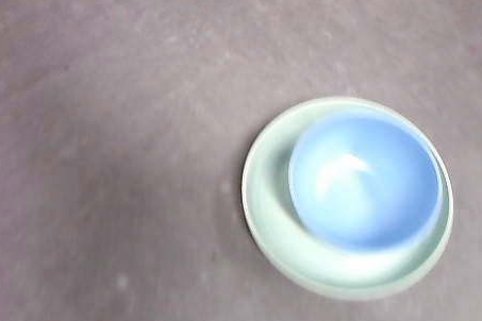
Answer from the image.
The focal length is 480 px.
Prompt: The plate — how wide is it in reality in mm? Roughly is fine. Format: JSON
Response: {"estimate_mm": 205}

Prompt: Give the depth of the bowl relative to the camera. Answer in mm. Roughly is fine. Format: JSON
Response: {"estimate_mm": 469}

Prompt: Depth estimate for the plate, please. Answer in mm. Roughly is fine. Format: JSON
Response: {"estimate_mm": 446}

